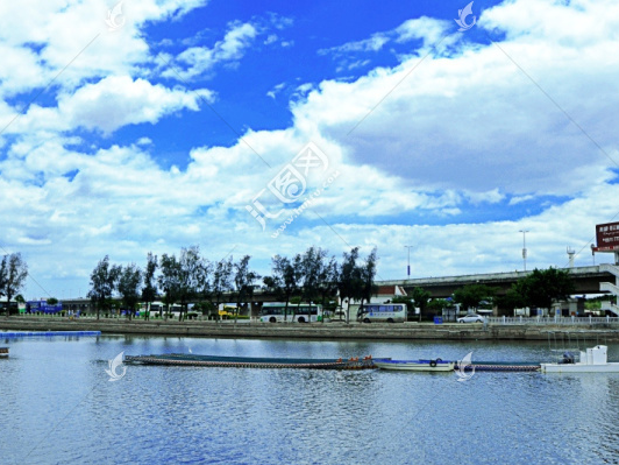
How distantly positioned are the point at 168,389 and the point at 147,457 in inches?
1004

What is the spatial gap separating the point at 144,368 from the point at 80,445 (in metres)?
42.1

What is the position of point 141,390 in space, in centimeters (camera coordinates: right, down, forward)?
(-1433, 1346, 5750)

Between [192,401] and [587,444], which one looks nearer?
[587,444]

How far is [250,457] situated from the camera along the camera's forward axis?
111 feet

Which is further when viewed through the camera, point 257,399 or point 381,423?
point 257,399

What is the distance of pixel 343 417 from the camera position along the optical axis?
4543 centimetres

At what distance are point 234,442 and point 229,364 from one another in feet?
139

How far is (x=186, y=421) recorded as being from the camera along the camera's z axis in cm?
4333

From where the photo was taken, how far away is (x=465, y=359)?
77.3m

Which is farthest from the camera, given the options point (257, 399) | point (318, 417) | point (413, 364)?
point (413, 364)

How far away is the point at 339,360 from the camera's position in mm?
78890

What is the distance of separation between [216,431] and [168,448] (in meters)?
4.95

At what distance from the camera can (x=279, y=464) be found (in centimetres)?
3244

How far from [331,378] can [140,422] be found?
97.1ft

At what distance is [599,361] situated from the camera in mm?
75602

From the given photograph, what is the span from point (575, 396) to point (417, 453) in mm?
26673

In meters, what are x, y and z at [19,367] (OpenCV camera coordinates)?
(-32.36, 15.06, 74.81)

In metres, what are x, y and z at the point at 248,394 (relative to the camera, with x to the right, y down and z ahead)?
(-5.08, 13.33, 56.02)

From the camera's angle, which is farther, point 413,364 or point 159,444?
point 413,364

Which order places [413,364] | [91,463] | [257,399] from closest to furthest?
[91,463] → [257,399] → [413,364]

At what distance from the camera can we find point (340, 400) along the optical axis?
53.4m

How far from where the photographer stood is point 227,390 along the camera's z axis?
58.4 metres
